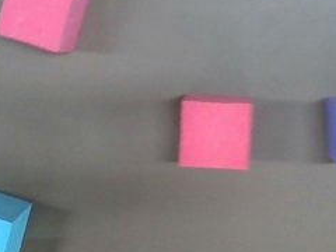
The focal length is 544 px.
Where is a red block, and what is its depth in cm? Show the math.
Position in the image: (216, 130)
Edge pixels: (179, 131), (251, 134)
Span in pixels = √((251 - 179)² + (134 - 131)²) = 72 px
Physical span ≈ 6.3 cm
Distance = focal length · physical span / span in pixels = 544 · 6.3 / 72 = 47.6 cm
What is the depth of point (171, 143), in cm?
54.4
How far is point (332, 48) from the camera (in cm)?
52.7
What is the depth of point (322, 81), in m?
0.532
